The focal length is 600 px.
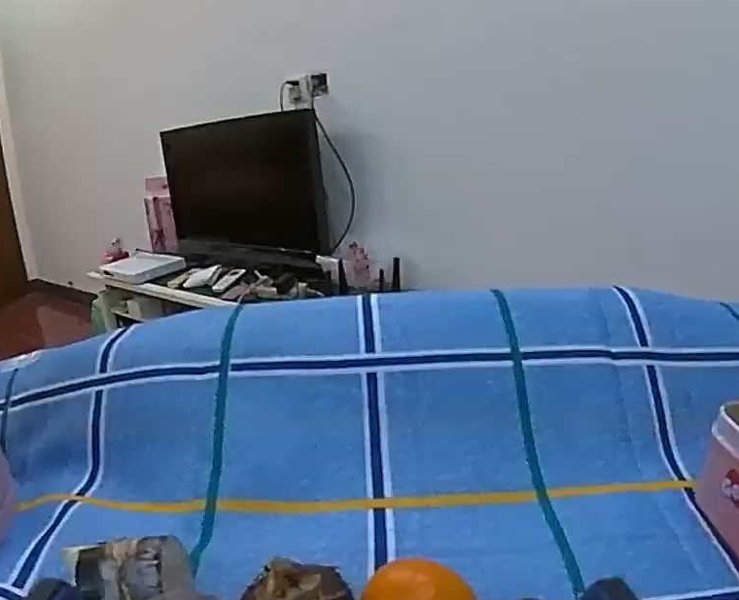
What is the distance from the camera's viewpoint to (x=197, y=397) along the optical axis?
30.3cm

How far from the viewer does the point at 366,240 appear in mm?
1803

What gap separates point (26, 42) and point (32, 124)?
22.37 inches

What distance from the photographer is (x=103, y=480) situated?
0.926ft

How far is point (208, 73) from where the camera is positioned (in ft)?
6.802

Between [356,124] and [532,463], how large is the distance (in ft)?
5.103

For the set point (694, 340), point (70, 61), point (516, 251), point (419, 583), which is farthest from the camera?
point (70, 61)

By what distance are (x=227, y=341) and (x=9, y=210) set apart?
428.7 centimetres

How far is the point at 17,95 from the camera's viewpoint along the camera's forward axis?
337.6 centimetres

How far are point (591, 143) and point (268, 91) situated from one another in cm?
108.9

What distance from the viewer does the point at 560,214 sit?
54.31 inches

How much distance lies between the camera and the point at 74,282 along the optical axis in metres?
3.412

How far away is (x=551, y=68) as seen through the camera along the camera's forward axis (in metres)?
1.291

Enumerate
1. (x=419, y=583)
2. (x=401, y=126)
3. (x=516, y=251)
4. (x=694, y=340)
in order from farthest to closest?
(x=401, y=126)
(x=516, y=251)
(x=694, y=340)
(x=419, y=583)

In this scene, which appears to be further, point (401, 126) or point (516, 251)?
point (401, 126)

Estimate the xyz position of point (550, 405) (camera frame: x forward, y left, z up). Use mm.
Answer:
(295, -94, -52)

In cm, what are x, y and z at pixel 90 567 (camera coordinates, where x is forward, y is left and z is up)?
(17.4, 9.7, -8.9)

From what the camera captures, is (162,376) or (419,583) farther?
(162,376)

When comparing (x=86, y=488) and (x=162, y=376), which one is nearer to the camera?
(x=86, y=488)

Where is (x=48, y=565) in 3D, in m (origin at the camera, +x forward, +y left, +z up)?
(0.210, 0.139, -0.109)

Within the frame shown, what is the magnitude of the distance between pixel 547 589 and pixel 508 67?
4.518ft

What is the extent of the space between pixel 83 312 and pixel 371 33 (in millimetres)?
2642

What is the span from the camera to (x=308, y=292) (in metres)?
1.641
